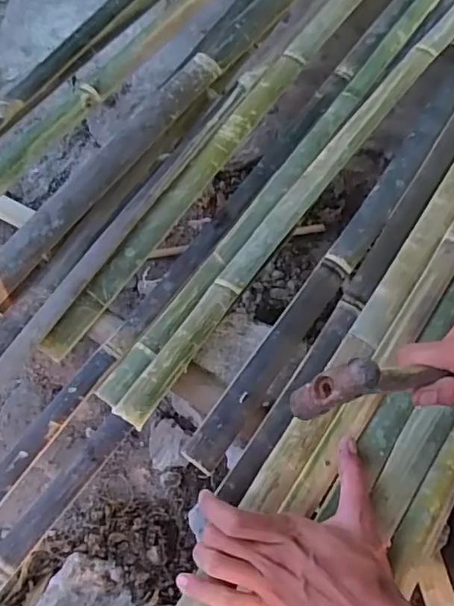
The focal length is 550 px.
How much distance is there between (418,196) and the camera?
0.605m

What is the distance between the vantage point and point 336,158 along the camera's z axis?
1.964 feet

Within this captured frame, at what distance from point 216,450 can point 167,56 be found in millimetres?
553

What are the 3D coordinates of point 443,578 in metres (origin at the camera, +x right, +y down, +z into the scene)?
(0.191, 0.244, 0.475)

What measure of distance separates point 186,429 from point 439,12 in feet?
2.015

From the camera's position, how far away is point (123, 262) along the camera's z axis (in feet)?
1.750

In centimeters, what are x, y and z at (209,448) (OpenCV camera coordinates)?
(-1.5, 12.3, 45.4)

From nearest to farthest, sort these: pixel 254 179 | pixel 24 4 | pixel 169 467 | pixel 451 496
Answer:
pixel 451 496 → pixel 169 467 → pixel 254 179 → pixel 24 4

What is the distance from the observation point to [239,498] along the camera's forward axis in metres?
0.449

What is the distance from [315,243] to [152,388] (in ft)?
0.924

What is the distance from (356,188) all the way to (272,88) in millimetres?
153

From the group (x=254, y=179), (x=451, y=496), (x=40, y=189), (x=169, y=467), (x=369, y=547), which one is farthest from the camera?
(x=40, y=189)

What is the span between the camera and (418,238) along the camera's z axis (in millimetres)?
576

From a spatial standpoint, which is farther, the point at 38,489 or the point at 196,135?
the point at 196,135

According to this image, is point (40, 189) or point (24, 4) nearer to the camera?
point (40, 189)

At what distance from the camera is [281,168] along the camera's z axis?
603mm

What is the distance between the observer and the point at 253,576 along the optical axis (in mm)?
402

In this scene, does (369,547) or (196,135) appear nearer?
(369,547)

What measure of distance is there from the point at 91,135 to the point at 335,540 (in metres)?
0.550

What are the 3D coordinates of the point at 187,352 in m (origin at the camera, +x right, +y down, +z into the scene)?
(-0.035, 0.045, 0.489)

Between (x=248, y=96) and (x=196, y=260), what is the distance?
21.4cm

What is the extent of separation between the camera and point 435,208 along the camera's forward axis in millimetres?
591

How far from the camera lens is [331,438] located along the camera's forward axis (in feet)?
1.551
